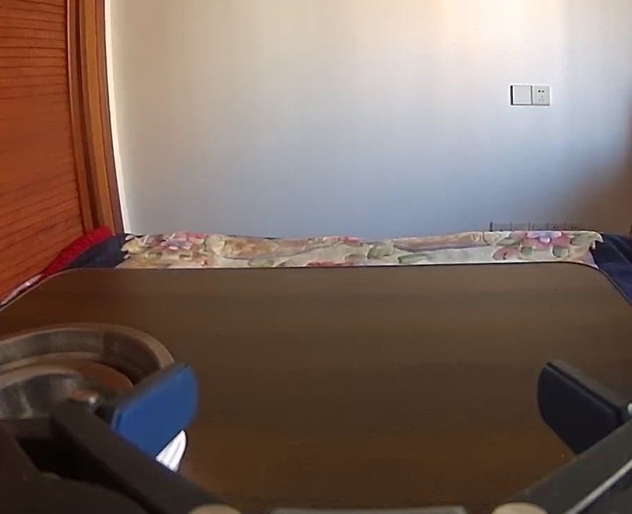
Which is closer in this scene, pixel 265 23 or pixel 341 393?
pixel 341 393

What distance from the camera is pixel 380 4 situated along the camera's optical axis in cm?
187.1

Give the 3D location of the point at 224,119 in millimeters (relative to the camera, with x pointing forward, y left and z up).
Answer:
(2144, 402, 587)

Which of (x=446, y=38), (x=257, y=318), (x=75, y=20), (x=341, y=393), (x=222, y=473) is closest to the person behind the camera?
(x=222, y=473)

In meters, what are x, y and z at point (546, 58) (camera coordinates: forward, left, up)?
(1.797, -0.908, 0.798)

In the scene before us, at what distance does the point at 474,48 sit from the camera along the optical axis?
1851 millimetres

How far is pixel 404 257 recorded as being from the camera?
52.42 inches

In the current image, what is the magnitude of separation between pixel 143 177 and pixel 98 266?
114.0cm

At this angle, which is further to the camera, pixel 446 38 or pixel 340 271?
pixel 446 38

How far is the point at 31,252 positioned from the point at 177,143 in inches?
47.02

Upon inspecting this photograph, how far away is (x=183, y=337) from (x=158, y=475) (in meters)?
0.358

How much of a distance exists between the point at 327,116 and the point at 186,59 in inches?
27.04

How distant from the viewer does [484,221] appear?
205.4cm

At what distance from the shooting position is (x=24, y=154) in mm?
1091

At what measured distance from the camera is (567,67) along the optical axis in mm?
1788

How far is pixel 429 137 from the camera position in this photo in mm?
1998

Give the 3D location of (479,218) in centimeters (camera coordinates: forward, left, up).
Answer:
(205.3, -67.6, 16.0)

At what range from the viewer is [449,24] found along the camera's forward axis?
72.45 inches

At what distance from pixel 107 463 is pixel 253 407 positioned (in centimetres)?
25.5

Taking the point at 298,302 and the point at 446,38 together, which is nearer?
the point at 298,302

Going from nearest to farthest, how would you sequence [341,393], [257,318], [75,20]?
[341,393], [257,318], [75,20]

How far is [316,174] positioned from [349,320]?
1.759 meters

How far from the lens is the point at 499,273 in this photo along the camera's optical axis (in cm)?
48.8
